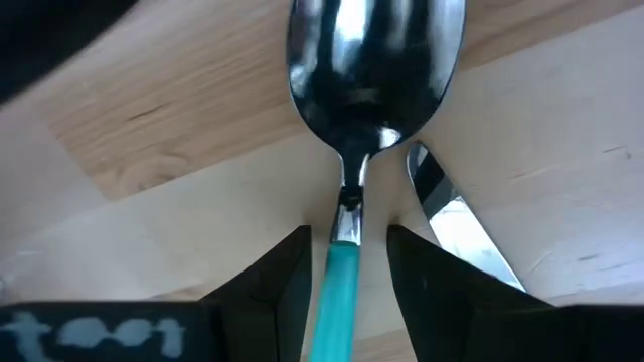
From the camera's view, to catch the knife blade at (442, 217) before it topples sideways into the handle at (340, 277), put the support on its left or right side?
left
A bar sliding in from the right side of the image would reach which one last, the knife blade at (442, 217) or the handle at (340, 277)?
the handle
